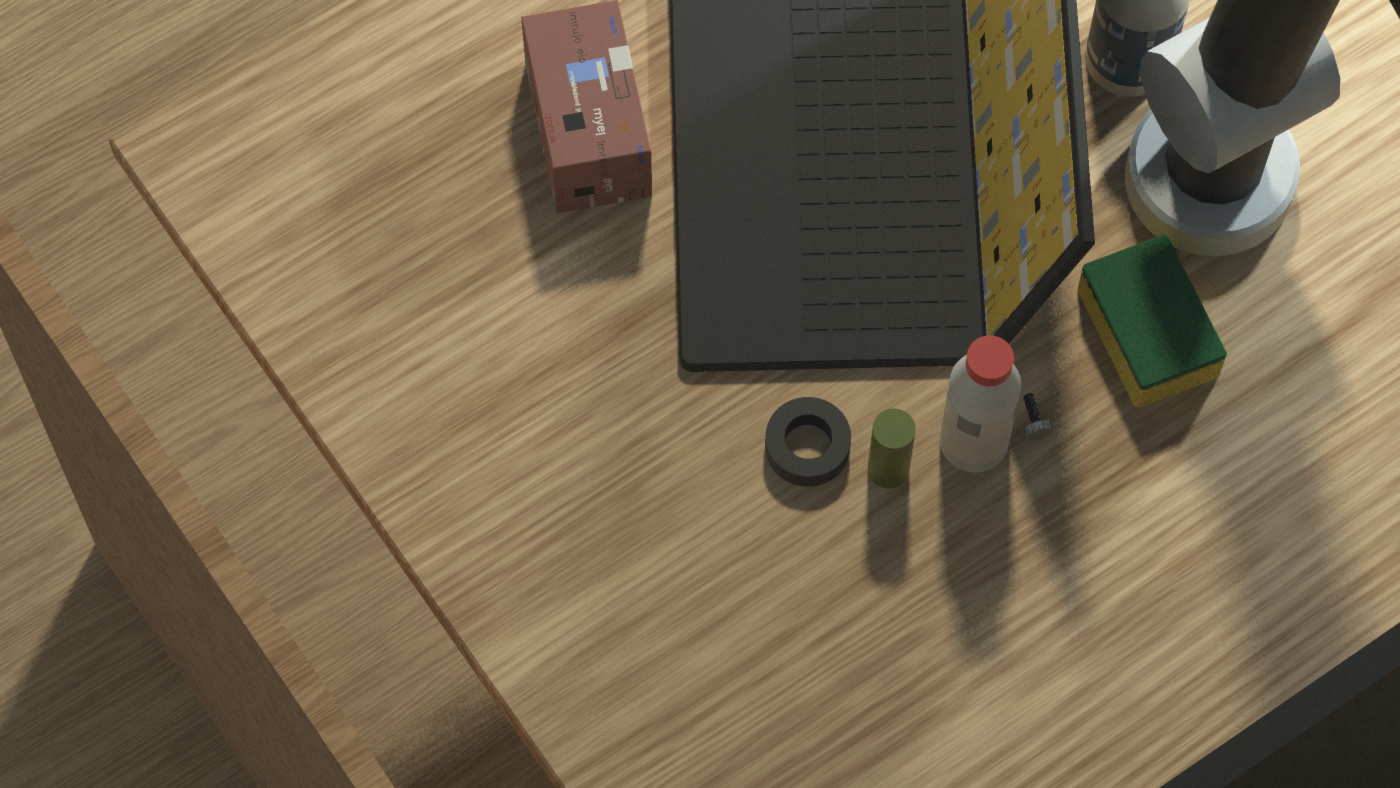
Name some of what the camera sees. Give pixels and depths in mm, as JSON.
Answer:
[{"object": "laptop", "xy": [872, 177], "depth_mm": 2494}, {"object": "bottle", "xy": [980, 406], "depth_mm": 2326}]

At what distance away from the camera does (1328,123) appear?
2.52 m

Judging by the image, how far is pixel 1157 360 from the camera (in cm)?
241.3

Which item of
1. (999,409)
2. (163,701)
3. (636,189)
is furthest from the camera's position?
(163,701)

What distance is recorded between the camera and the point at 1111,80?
251.9cm

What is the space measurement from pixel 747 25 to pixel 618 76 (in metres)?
0.13

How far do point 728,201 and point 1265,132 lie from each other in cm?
37.8

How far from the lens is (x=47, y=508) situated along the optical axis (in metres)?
3.11

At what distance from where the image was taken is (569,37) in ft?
8.10

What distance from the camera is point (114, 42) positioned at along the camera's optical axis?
328.4cm

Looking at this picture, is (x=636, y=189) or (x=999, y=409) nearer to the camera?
(x=999, y=409)

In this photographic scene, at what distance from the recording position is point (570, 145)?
2.44m

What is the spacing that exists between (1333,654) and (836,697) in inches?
12.95

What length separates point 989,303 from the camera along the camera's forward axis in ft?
8.00

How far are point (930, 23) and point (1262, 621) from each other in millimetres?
487

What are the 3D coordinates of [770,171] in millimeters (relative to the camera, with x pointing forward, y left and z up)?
(2496, -49, 154)

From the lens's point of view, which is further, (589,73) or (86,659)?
(86,659)

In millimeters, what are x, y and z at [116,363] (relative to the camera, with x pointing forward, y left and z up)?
(3162, 511, 27)
